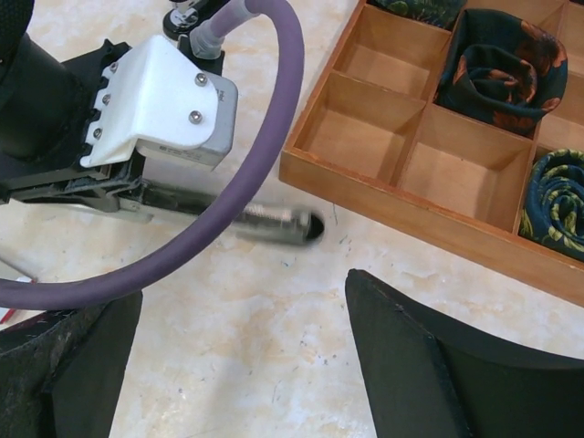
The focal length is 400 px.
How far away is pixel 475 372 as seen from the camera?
0.224ft

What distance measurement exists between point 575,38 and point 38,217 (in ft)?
1.69

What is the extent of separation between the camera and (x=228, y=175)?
1.105 feet

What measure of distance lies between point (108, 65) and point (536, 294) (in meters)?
0.34

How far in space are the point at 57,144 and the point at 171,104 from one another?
0.07 metres

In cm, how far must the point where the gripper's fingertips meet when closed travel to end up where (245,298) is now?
15.6

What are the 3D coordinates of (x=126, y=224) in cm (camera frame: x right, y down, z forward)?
(-13.6, 0.5, 31.2)

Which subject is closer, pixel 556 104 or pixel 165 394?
pixel 165 394

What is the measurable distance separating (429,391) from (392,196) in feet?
0.72

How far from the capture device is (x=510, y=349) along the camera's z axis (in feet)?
0.26

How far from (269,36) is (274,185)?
0.17 meters

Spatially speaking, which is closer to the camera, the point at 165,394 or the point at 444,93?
the point at 165,394

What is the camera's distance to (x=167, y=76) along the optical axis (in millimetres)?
167

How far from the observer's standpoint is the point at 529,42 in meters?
0.33

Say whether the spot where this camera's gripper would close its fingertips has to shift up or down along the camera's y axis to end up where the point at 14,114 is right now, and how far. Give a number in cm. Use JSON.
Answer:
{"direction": "up", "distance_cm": 7.0}

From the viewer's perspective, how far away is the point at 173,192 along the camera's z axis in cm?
29.3

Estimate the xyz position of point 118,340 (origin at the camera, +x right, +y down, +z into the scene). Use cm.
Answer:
(-5.4, 3.8, 11.6)

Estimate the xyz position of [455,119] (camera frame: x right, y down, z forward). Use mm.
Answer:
(128, -78, 323)

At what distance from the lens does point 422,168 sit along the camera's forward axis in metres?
0.35

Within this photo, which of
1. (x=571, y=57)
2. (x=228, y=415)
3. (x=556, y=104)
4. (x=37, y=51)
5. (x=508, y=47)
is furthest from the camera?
(x=571, y=57)

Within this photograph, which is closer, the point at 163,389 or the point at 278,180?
the point at 163,389

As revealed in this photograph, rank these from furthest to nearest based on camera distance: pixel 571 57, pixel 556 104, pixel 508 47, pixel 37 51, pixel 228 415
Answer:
pixel 571 57
pixel 508 47
pixel 556 104
pixel 228 415
pixel 37 51

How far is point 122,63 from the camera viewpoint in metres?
0.18

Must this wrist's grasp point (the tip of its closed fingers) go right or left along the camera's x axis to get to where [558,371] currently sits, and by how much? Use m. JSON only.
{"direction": "right", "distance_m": 0.050}

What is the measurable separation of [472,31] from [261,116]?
0.18 m

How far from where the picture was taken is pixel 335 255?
31.8 centimetres

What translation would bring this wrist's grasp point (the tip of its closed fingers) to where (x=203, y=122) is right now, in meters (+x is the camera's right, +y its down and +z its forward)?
(-0.022, -0.064, 0.025)
